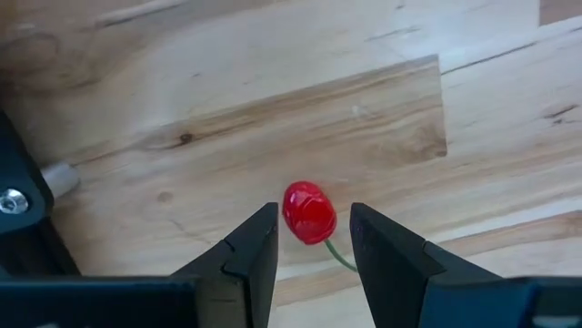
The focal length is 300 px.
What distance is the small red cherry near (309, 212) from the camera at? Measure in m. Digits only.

0.120

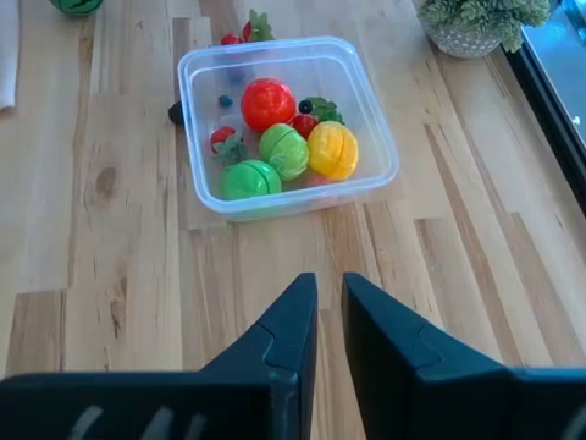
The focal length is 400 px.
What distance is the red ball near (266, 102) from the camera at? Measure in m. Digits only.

0.383

